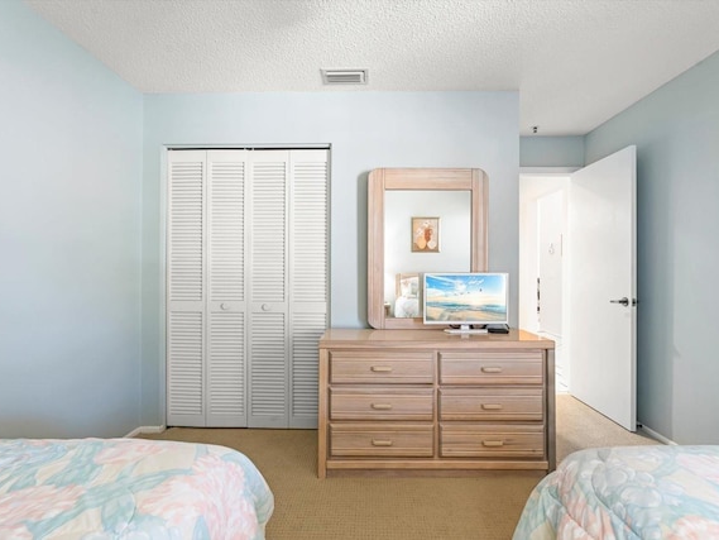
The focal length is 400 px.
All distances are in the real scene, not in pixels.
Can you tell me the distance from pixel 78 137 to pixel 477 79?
2.50 metres

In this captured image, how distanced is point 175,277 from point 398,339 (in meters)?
1.79

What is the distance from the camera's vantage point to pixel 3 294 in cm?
190

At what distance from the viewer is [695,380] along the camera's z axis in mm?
2508

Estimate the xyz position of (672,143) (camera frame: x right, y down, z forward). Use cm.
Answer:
(214, -86, 271)

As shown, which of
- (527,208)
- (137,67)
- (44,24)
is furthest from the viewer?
(527,208)

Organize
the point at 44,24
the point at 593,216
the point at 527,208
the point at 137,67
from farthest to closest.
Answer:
the point at 527,208, the point at 593,216, the point at 137,67, the point at 44,24

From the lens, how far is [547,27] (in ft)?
6.98

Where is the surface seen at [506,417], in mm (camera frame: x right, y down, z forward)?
(827, 833, 2248)

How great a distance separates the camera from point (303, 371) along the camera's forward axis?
9.79 feet

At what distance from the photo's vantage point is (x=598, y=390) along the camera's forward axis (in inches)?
130

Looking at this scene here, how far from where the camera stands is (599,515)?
1.00m

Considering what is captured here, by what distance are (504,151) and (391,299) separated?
1.33 m

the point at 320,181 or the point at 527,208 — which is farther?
the point at 527,208

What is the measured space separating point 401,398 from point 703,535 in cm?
154

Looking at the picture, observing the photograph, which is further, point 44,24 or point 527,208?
point 527,208

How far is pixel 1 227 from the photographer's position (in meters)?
1.88

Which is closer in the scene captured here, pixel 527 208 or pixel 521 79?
pixel 521 79

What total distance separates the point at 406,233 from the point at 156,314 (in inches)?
75.9

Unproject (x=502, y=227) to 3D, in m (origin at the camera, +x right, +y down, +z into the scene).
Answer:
(1.01, -0.30, 2.82)

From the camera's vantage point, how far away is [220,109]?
296 cm

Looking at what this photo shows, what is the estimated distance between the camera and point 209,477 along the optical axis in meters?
1.12

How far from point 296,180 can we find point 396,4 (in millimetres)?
1359
